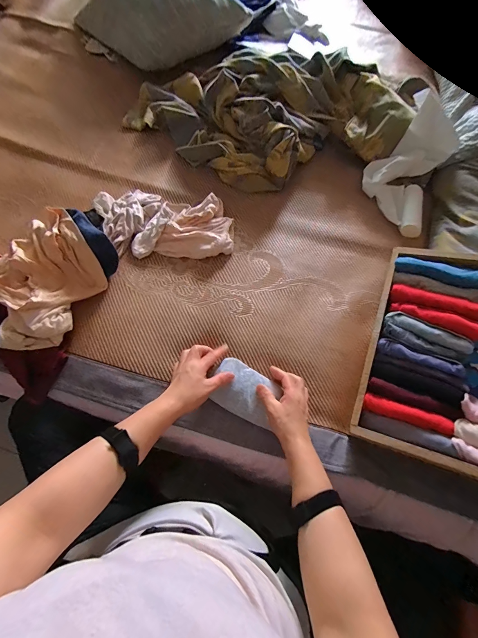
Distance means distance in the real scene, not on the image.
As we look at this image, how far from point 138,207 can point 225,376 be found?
43.3cm

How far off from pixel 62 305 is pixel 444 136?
37.80 inches

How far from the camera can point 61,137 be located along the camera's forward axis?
79.5cm

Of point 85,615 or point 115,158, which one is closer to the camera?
point 85,615

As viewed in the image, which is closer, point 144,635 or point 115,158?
point 144,635

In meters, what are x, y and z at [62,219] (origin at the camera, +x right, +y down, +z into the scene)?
(-0.341, -0.190, 0.580)

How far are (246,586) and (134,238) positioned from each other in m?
0.621

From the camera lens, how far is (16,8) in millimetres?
1016

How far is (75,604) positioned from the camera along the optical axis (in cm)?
20.9

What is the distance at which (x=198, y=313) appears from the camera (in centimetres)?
59.9

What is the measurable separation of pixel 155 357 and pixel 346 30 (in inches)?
53.67

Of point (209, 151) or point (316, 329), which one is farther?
point (209, 151)

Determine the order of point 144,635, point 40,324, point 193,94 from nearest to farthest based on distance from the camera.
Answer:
1. point 144,635
2. point 40,324
3. point 193,94

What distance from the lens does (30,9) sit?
1053 mm

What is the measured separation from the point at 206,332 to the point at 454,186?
683 mm

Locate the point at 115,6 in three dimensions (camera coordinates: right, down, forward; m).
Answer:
(-0.358, -0.902, 0.875)

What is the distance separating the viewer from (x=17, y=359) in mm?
540

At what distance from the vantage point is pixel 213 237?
644 millimetres

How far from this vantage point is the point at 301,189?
741mm

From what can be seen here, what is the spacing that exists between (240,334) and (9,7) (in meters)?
1.353

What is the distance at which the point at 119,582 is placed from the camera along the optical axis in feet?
0.758

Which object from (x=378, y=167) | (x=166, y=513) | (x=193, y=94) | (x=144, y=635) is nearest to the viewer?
(x=144, y=635)

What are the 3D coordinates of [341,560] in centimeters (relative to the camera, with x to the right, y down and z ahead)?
(11.4, 26.8, 31.9)
